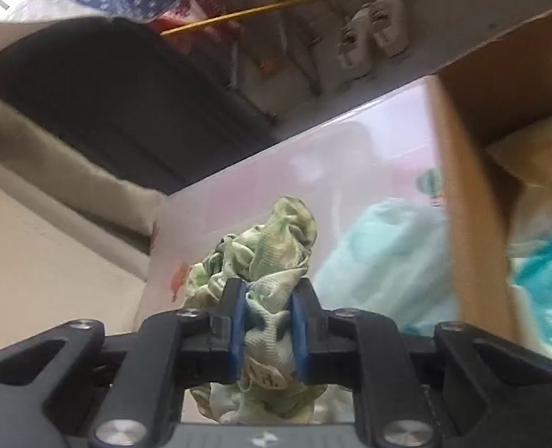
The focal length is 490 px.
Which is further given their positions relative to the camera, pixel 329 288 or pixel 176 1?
pixel 176 1

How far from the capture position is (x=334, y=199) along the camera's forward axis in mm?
545

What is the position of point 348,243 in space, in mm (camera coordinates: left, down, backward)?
(-53, 14, -354)

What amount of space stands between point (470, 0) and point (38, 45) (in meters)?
1.106

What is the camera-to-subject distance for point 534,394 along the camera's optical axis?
0.214 ft

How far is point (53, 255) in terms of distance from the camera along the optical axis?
638 mm

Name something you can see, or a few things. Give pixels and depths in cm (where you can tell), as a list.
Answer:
- green patterned scrunchie (271,254): 13.8 cm
- box (466,144)

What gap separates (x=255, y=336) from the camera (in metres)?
0.120

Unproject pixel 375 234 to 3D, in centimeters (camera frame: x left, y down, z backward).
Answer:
(-7.1, 0.8, -34.2)

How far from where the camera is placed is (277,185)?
631 mm

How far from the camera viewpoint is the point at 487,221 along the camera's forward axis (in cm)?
32.5

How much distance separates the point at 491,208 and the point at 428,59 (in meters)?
0.969

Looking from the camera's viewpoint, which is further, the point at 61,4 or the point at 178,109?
the point at 178,109

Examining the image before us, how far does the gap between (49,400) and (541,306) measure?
29.4cm

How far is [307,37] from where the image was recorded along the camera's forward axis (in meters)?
1.567

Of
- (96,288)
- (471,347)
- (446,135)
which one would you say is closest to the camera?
(471,347)

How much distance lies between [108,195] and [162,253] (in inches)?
4.92

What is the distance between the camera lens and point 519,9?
103.7 centimetres
